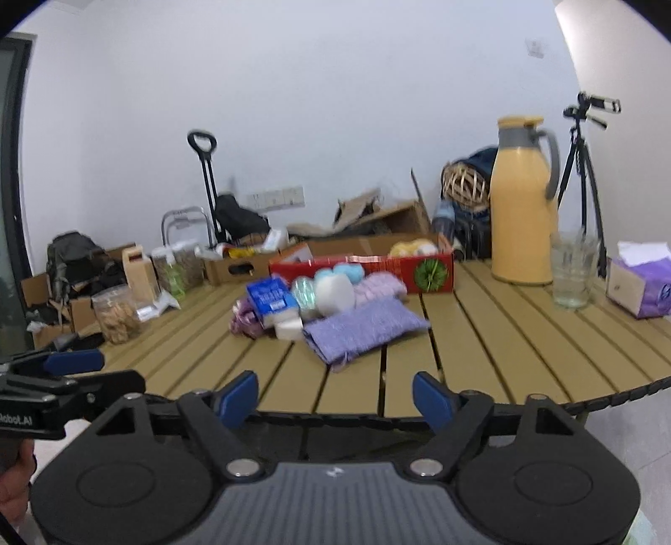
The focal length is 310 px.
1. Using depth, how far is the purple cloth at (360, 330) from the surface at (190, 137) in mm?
Straight-line distance, the purple cloth at (360, 330) to the surface at (190, 137): 1015 mm.
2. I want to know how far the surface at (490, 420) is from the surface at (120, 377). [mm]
Straight-line distance, the surface at (490, 420) to the surface at (120, 377): 179 mm.
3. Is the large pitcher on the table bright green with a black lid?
No, it is yellow with an orange-yellow lid.
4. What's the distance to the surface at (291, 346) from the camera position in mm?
The surface at (291, 346) is at a depth of 401 mm.
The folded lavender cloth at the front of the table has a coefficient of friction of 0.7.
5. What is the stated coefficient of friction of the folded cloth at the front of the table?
0.7
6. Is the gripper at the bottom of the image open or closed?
It is open.
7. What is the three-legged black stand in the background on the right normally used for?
It is normally used to hold a camera or similar device steady.
